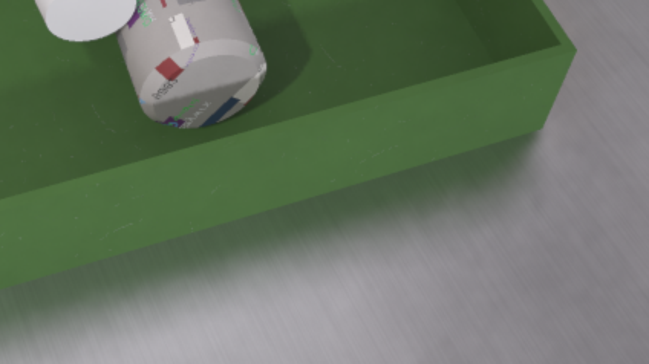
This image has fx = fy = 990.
Query: Which is closer: the surface at (55, 266), the surface at (254, 9)?
Result: surface at (55, 266)
Query: How far back from the lens is the surface at (94, 91), in inches? Roughly is fine.
Result: 24
Query: What's the camera depth reading for the surface at (492, 129), in inches? Roughly is fine.
Result: 23
Query: distance the surface at (94, 91) and the surface at (492, 129)
In inches, please. Roughly is fine.
Result: 9
Query: Depth reading at the surface at (153, 141), in inches? Roughly is fine.
Result: 23
